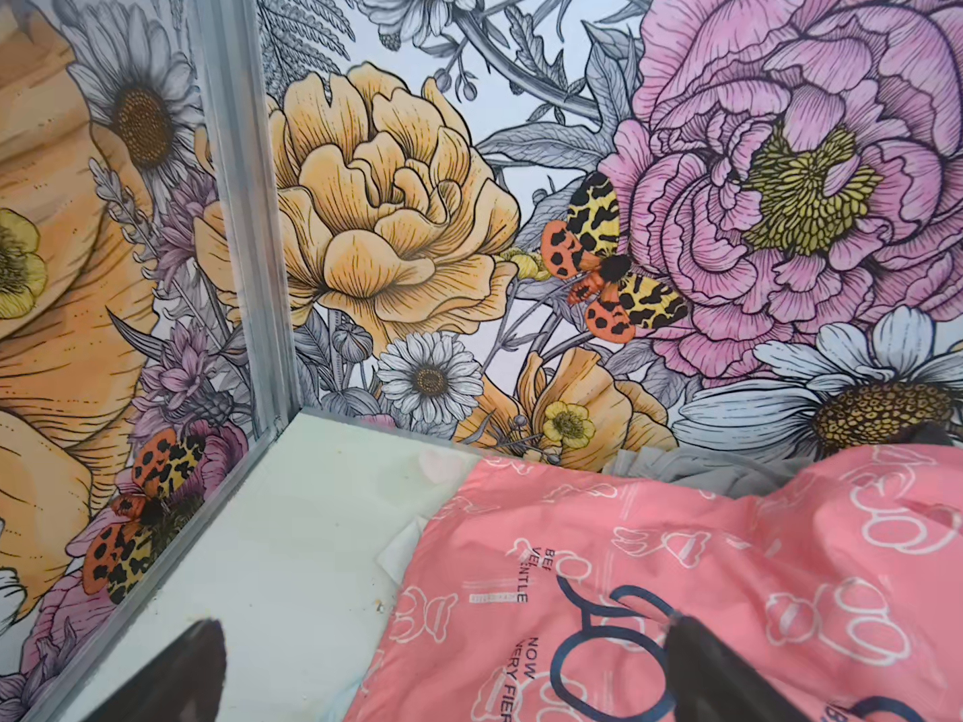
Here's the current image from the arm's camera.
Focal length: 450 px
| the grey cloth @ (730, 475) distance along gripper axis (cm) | 27 |
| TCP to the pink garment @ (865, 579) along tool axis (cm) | 11 |
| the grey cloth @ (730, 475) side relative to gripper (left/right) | right |
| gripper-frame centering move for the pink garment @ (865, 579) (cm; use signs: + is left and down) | [-22, 11] |
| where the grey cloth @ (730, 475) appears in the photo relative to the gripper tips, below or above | above |
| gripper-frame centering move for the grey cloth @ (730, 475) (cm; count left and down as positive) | [-26, 16] |
